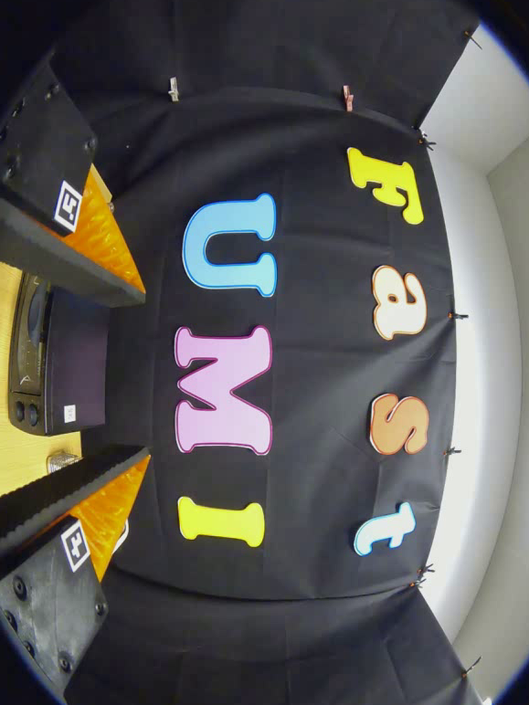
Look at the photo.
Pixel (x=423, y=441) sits 30.6 in from the camera.
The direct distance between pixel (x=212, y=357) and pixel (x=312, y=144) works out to 32.3 in.
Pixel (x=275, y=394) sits 30.4 in from the camera.
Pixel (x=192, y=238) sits 31.1 in from the camera.
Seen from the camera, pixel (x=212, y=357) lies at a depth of 30.4 in.
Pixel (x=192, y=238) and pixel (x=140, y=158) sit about 18.9 in from each other.
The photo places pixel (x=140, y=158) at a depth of 31.5 in.
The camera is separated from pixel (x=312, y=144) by 32.3 in.
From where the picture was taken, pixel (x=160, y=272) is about 30.8 in away.
